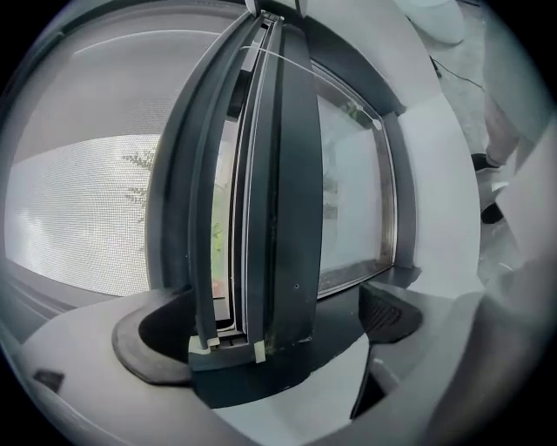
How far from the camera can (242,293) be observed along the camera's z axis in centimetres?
10.7

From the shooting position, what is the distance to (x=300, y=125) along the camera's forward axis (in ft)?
0.456

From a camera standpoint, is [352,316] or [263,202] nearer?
[263,202]

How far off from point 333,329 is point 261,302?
0.152 metres

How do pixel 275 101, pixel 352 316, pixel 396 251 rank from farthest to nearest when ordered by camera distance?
pixel 396 251
pixel 352 316
pixel 275 101

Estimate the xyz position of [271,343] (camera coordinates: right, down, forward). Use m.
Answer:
(-0.009, 0.135, 0.117)

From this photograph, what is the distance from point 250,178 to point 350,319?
0.867 feet

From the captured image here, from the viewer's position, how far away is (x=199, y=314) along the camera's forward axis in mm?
94

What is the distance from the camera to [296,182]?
135 mm

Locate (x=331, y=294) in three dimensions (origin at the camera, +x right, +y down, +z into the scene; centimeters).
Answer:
(12.0, 16.6, 27.1)

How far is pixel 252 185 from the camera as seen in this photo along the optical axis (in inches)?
3.92

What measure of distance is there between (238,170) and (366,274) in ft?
1.537

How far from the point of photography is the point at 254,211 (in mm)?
100

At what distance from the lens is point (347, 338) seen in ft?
0.463

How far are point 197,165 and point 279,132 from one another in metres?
0.090

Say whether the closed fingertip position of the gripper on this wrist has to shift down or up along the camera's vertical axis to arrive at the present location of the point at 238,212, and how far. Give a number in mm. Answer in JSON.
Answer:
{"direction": "up", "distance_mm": 63}

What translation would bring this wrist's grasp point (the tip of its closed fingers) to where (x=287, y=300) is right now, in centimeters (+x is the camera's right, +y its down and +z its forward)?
(0.1, 3.0, 2.0)

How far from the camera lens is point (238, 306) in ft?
0.363

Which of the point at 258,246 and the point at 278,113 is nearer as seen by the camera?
the point at 258,246

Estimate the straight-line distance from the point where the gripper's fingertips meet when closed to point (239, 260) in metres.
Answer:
0.047

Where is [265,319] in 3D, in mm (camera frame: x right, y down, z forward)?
(-13, 88, 105)

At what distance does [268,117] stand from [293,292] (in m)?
0.180

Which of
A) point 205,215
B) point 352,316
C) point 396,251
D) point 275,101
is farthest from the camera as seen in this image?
point 396,251

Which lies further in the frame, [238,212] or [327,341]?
[327,341]

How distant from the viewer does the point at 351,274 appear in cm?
35.5

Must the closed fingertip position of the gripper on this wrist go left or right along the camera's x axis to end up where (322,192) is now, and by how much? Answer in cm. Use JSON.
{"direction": "right", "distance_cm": 4.4}

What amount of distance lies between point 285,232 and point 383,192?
0.618 meters
